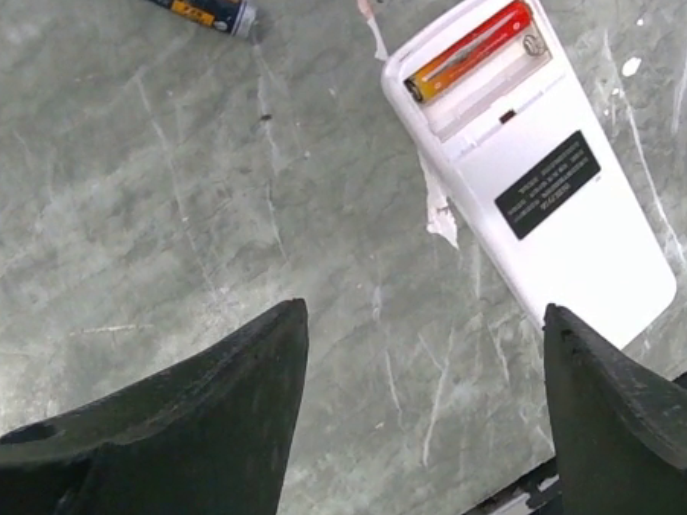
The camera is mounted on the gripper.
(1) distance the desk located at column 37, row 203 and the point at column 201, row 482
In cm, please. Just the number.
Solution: 12.0
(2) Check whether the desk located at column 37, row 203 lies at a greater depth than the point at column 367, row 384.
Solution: no
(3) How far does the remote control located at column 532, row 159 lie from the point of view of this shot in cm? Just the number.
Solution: 19.8
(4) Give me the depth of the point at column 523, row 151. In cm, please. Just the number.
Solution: 19.7
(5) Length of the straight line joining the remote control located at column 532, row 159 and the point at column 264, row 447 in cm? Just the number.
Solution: 12.4
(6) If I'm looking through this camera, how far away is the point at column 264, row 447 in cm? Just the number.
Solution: 12.0
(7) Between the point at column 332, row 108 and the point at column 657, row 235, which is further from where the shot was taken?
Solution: point at column 657, row 235
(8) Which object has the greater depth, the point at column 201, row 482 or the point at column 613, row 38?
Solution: point at column 613, row 38
